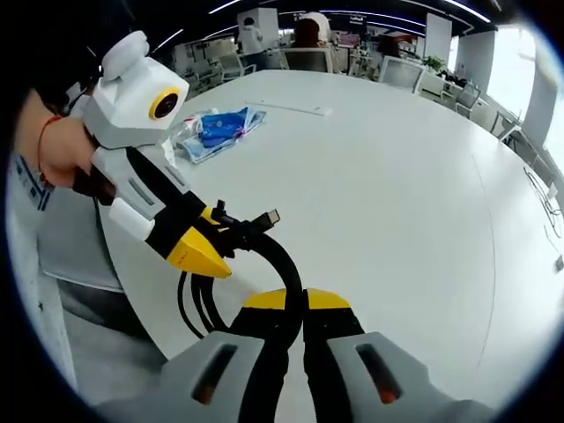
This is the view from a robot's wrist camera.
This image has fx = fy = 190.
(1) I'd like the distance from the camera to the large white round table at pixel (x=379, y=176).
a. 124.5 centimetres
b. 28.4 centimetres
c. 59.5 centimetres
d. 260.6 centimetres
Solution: b. 28.4 centimetres
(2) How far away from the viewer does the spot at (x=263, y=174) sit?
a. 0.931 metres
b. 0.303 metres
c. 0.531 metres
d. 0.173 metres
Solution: b. 0.303 metres
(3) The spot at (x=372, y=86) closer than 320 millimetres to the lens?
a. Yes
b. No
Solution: b. No
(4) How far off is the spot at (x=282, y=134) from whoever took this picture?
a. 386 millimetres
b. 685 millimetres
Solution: a. 386 millimetres
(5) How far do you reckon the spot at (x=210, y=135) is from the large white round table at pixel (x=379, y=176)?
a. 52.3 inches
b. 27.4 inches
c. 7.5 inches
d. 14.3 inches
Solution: d. 14.3 inches
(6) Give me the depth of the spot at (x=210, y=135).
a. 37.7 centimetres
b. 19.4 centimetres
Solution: a. 37.7 centimetres
